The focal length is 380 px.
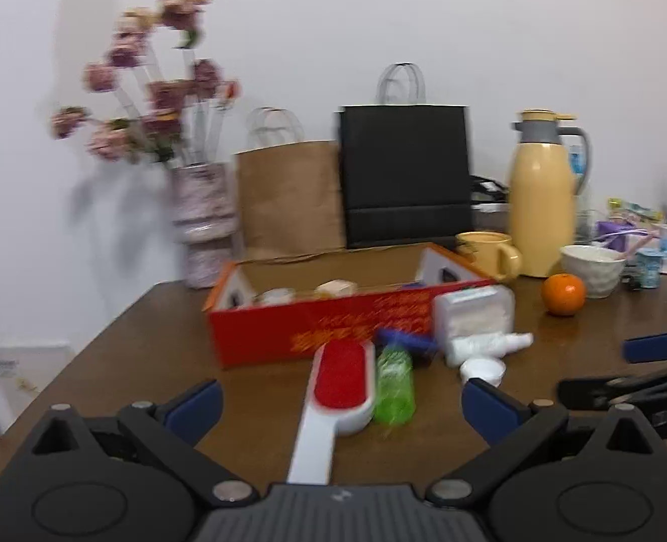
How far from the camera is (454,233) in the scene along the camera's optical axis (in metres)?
0.709

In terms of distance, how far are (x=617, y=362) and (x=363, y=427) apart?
0.290 m

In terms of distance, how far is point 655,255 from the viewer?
49.4cm

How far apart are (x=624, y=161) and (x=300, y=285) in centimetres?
96.2

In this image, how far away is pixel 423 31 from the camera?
0.706 m

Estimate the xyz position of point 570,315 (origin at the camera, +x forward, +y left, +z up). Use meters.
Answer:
(0.439, -0.325, -0.058)

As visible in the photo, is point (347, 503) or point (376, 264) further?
point (376, 264)

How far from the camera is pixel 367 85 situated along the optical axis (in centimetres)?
73.4

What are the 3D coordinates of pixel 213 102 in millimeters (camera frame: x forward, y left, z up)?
(721, 257, 362)

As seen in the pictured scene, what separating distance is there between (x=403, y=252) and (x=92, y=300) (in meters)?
0.761

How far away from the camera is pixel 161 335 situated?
491mm

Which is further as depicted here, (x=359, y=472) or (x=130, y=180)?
(x=130, y=180)

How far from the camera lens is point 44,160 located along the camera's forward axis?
2.333ft

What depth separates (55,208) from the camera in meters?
0.746

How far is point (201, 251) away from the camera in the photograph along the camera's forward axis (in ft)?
2.269

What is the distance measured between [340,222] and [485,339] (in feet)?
1.400

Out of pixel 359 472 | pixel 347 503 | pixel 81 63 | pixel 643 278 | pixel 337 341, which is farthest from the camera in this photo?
pixel 81 63

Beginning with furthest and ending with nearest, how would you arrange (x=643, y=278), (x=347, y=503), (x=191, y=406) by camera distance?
(x=643, y=278) > (x=191, y=406) > (x=347, y=503)

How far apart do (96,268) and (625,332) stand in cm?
105.0

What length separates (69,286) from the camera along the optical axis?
79.7 centimetres

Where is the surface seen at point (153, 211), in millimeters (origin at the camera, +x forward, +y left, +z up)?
(772, 407, 137)

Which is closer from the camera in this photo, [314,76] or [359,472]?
[359,472]

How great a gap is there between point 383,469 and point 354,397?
6.4cm
